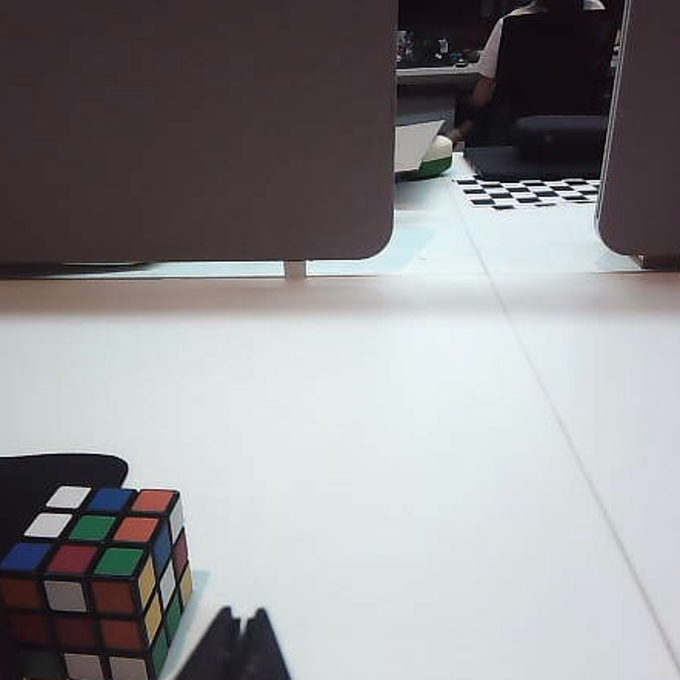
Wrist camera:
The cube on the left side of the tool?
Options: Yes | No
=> Yes
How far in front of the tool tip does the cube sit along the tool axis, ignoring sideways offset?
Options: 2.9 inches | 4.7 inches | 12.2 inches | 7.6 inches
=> 4.7 inches
